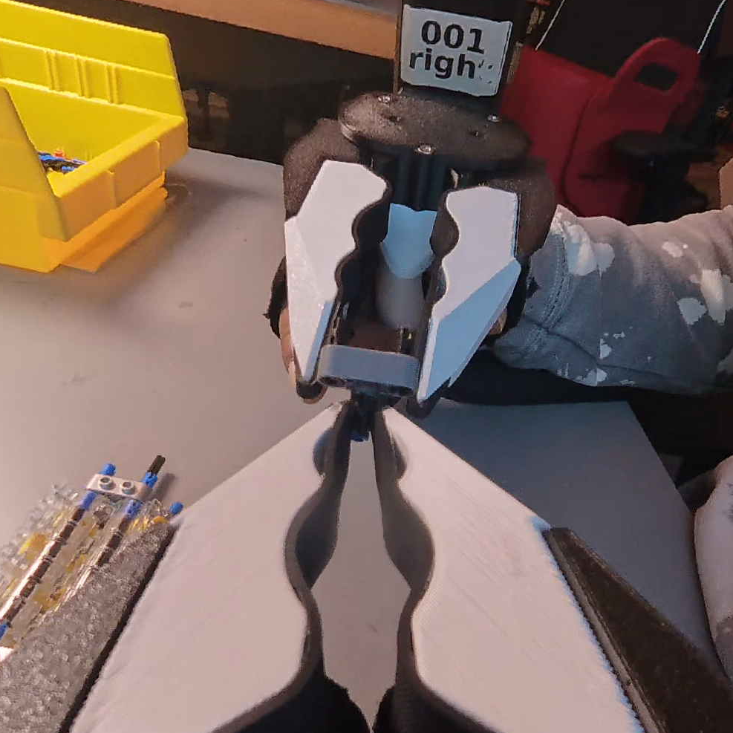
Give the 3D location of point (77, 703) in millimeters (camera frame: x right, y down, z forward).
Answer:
(-33, 39, 63)

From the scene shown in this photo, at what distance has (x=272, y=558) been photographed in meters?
0.086

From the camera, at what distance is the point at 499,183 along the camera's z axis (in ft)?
0.741

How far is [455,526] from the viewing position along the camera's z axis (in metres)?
0.094

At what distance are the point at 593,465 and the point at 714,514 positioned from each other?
0.209 feet

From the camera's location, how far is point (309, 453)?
4.46 inches

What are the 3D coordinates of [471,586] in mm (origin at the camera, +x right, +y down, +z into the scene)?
(15, 32, 80)

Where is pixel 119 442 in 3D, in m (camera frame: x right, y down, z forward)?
(-0.112, 0.037, 0.271)

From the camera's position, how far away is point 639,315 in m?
0.340

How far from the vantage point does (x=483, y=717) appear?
61 millimetres

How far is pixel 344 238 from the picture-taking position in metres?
0.193

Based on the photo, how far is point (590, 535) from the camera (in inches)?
10.65

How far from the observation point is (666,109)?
1061 mm
